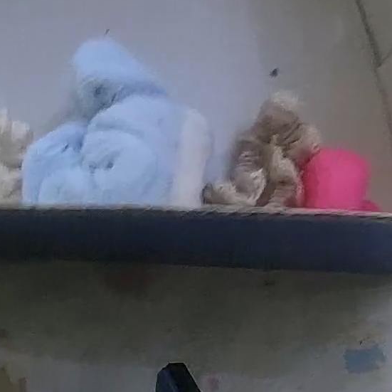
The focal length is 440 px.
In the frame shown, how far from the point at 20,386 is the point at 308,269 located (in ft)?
0.463

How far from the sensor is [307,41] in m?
0.234

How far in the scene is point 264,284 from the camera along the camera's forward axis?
0.195m

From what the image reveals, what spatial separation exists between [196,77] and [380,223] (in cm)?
16.1

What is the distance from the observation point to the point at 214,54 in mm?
233

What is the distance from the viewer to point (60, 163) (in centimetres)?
16.0

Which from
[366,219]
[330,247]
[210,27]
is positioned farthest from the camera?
[210,27]

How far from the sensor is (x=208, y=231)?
0.342 ft

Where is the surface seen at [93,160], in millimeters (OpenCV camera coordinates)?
(-35, -12, 148)

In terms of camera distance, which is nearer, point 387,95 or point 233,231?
point 233,231

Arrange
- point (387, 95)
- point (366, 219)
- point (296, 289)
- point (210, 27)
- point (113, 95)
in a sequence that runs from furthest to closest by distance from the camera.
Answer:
point (210, 27), point (387, 95), point (296, 289), point (113, 95), point (366, 219)

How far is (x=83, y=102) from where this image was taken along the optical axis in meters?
0.177

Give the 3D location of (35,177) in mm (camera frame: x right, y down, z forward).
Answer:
(-60, -8, 159)

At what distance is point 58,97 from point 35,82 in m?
0.019

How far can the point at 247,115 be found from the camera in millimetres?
220

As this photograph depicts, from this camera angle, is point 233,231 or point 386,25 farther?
point 386,25

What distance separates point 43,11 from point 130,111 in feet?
0.483

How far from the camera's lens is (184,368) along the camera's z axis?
111mm

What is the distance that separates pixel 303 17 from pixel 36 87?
16.1 centimetres

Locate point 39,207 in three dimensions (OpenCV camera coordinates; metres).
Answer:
(-0.032, 0.002, 0.086)

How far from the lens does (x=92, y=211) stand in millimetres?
87

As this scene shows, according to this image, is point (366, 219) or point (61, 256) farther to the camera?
point (61, 256)

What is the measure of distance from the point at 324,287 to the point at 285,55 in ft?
0.400
